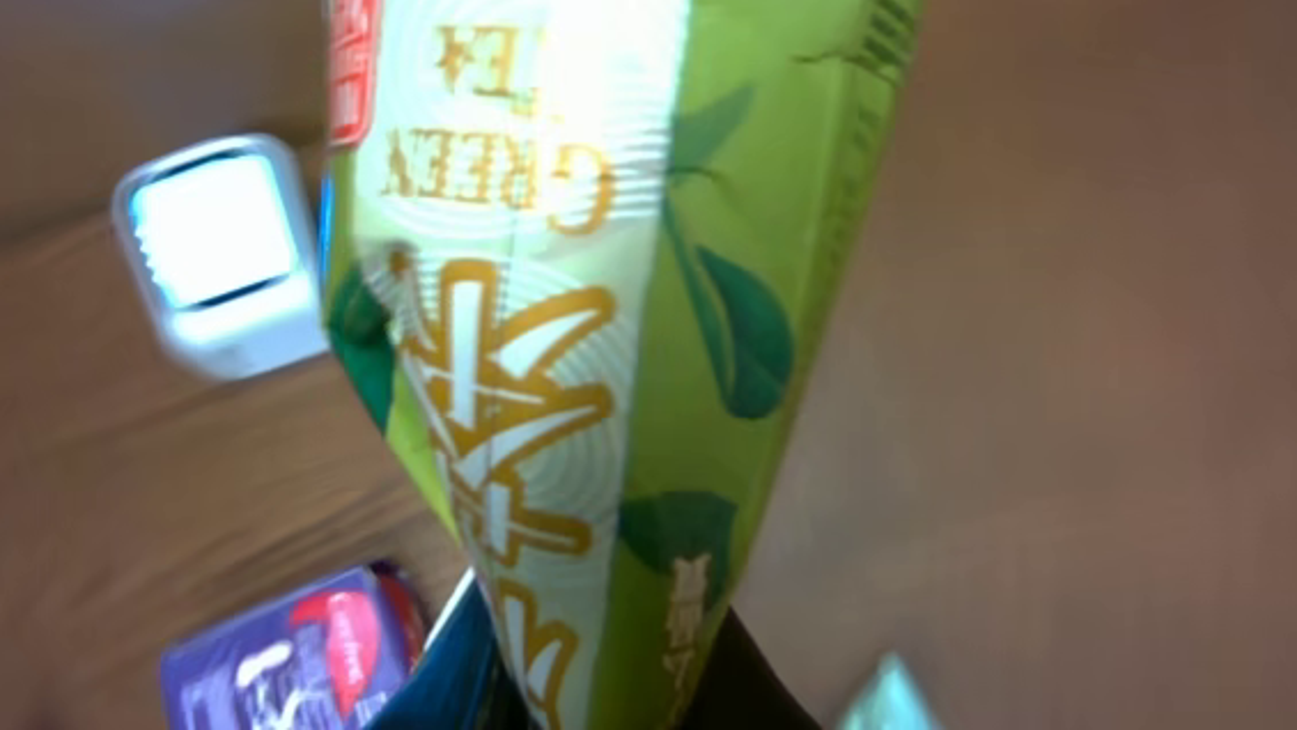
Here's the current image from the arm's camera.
The span of the white barcode scanner from edge to edge is 10.2 cm.
The straight-line distance between the small crinkled printed packet at (618,65) and the purple packet at (297,669) is 38.4 cm.
In terms of distance to the camera, between the purple packet at (297,669) and the small crinkled printed packet at (618,65) the larger belongs to the purple packet.
